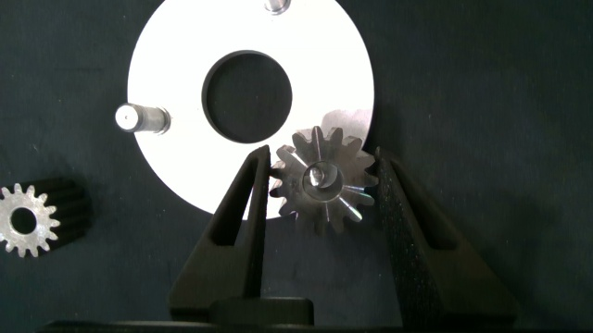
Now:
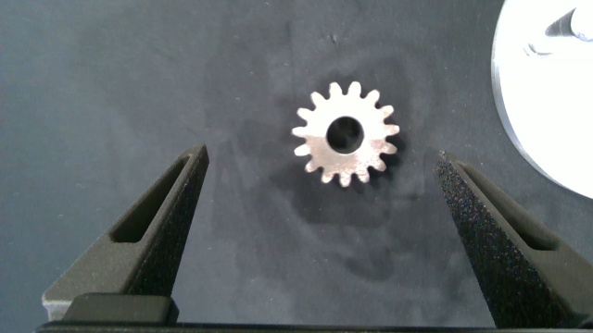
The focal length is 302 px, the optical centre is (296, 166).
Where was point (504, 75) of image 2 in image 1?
[144, 146]
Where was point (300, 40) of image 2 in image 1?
[11, 154]
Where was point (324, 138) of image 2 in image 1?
[11, 226]
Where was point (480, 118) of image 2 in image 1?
[150, 178]
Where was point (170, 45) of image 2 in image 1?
out of view
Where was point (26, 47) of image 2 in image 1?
out of view
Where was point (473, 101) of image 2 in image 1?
[141, 167]
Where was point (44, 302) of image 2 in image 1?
on the gripper
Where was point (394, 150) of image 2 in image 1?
[58, 223]
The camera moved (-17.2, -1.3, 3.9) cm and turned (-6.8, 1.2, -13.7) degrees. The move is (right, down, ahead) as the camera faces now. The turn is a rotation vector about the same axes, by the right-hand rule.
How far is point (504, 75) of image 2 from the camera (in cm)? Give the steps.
Same point in image 1: (144, 146)
Lens distortion: small
With the camera's turn undone = (144, 146) rotated by (6.8, -1.2, 13.7) degrees = (146, 72)
Disparity in x = 146 - 504 = -358 px
Pixels from centre = 146 - 296 = -150 px
Depth = (focal length · move right - pixels from centre · move ahead) / disparity = (302 · (-17.2) - (-150) · 3.9) / (-358) = (-5194.4 - (-585)) / (-358) = -4609.4 / (-358) = 12.9 cm
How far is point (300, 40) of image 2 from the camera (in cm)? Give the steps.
Same point in image 1: (11, 154)
Lens distortion: small
With the camera's turn undone = (11, 154) rotated by (6.8, -1.2, 13.7) degrees = (7, 46)
Disparity in x = 7 - 300 = -293 px
Pixels from centre = 7 - 296 = -289 px
Depth = (focal length · move right - pixels from centre · move ahead) / disparity = (302 · (-17.2) - (-289) · 3.9) / (-293) = (-5194.4 - (-1127.1)) / (-293) = -4067.3 / (-293) = 13.9 cm
